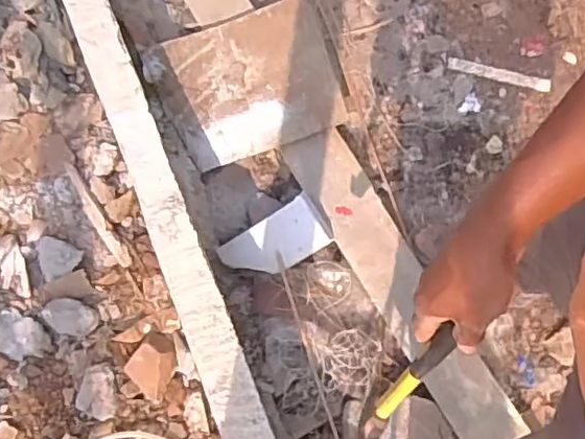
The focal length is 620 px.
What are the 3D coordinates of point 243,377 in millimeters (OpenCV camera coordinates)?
(-70, 228, 881)

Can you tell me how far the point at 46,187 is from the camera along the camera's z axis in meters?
1.087

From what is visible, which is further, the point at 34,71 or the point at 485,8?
the point at 485,8

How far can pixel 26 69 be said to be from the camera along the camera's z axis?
113.9 centimetres

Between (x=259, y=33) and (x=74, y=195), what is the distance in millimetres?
475

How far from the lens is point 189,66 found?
121.0cm

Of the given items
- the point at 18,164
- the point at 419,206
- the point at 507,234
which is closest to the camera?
the point at 507,234

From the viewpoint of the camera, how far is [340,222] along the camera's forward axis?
1207mm

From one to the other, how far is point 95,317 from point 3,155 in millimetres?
345

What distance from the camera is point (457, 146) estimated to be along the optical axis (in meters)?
1.355

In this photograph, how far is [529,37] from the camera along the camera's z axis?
147.8 cm

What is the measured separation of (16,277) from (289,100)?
58.3 cm

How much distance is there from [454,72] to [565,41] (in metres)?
0.312

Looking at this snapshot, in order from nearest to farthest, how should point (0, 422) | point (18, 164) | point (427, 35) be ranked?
point (0, 422) → point (18, 164) → point (427, 35)

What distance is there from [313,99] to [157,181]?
0.376m

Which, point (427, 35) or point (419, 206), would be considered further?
point (427, 35)

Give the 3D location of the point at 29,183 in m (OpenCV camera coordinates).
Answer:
(-0.465, -0.064, 1.087)

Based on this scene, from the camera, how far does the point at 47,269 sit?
103.4cm

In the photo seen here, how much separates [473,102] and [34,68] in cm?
91.3

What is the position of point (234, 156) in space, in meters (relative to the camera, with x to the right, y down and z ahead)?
(-0.113, -0.122, 1.201)

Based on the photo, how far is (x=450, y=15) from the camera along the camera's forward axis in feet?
4.761

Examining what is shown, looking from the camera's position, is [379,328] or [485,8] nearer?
[379,328]

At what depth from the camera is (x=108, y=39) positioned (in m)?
1.048
